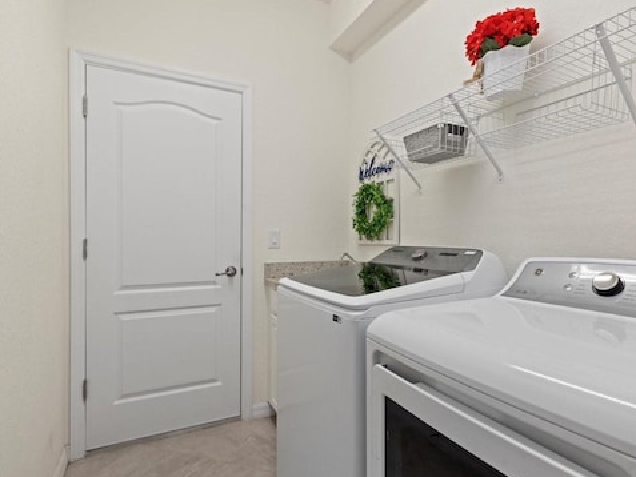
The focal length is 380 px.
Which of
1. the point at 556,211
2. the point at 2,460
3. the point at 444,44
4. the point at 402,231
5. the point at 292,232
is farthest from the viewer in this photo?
the point at 292,232

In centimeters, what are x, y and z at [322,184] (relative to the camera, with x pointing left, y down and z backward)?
(-3, -38, -267)

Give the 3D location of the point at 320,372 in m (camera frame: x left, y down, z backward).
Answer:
(-0.01, 0.43, -1.19)

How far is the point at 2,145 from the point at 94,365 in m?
1.38

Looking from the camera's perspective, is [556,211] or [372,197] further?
[372,197]

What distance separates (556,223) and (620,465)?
105 cm

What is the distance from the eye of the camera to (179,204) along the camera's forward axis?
226cm

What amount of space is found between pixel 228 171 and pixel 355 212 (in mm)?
844

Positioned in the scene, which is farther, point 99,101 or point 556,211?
point 99,101

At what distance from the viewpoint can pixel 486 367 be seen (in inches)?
24.6

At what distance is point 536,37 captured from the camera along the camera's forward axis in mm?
1374

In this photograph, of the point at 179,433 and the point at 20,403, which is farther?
the point at 179,433

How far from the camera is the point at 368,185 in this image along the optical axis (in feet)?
7.65

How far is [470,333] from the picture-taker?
2.45 feet

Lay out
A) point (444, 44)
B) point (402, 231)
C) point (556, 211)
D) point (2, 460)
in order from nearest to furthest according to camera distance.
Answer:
point (2, 460) < point (556, 211) < point (444, 44) < point (402, 231)

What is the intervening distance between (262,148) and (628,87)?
1911mm

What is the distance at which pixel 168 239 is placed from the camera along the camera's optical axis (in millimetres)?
2235

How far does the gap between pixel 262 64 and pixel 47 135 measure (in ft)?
4.46

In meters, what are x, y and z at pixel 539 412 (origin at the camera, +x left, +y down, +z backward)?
(-0.32, 0.25, -0.53)

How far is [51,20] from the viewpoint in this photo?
67.9 inches

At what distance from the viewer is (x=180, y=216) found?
2.26 meters

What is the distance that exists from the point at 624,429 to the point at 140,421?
234cm

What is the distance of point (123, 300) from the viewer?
7.01ft
